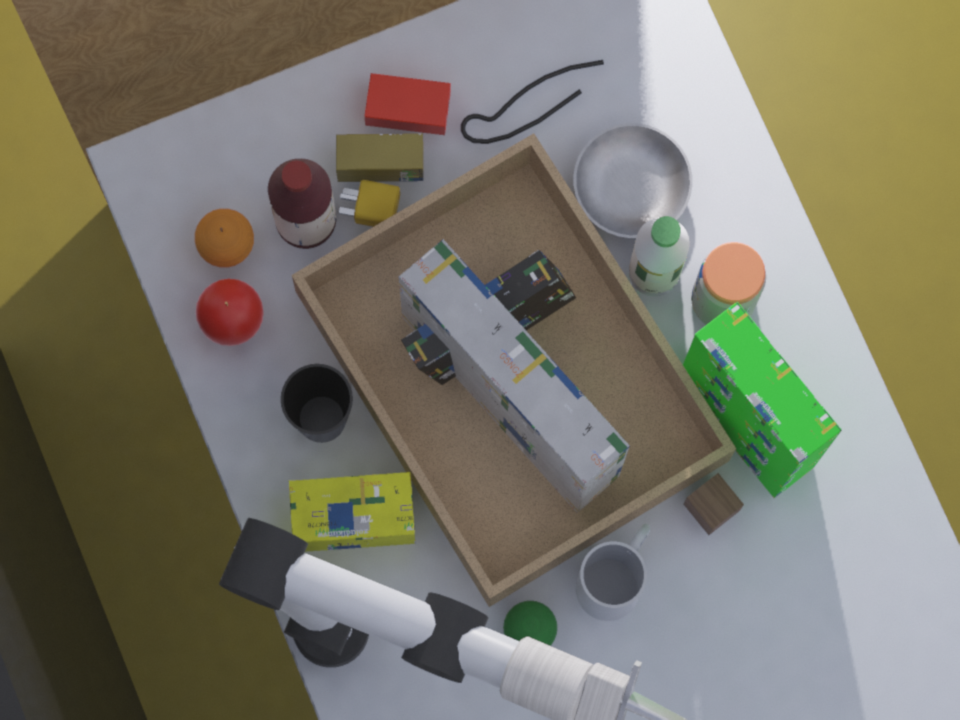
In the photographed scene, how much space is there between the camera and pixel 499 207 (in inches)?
115.77

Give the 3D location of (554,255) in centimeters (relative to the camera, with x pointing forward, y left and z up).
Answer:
(293.0, -8.1, 11.3)

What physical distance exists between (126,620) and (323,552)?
734 millimetres

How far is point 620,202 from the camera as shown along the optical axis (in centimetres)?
294.2

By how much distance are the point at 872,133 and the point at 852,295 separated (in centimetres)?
22.8

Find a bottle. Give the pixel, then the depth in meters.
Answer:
[302,203], 2.797 meters

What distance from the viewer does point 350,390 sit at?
9.154 feet

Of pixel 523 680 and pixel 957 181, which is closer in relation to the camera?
pixel 523 680

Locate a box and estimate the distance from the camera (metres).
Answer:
(379, 157), 2.904 metres

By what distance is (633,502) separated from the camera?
9.188 feet

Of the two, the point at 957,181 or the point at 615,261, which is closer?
the point at 615,261

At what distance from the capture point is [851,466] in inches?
113.64

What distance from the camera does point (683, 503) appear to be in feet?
9.42

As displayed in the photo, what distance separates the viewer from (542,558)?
2.79 meters

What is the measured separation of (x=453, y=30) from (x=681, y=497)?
1.886 feet

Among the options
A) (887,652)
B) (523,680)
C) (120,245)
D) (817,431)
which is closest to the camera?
(523,680)

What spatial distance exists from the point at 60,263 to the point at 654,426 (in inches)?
41.90

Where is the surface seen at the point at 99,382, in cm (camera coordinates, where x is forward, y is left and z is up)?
(358.8, 50.4, -3.0)

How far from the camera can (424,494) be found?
9.248ft
